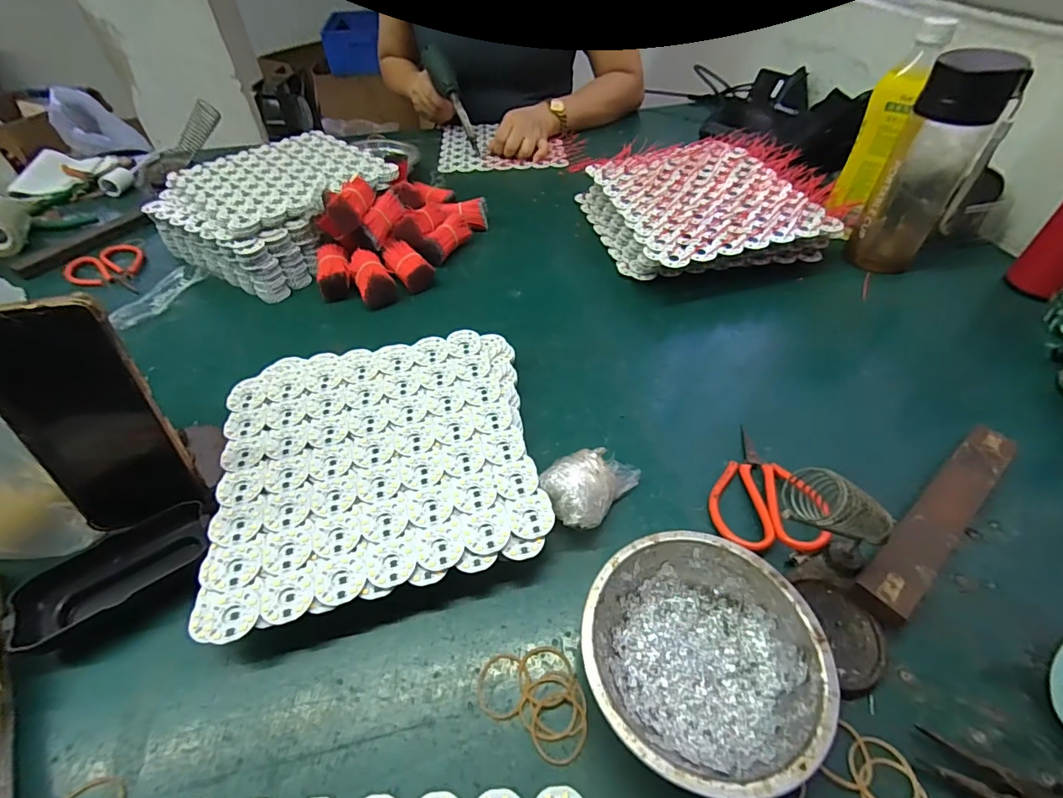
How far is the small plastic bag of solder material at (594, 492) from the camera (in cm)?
35.3
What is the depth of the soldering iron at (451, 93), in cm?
79.7
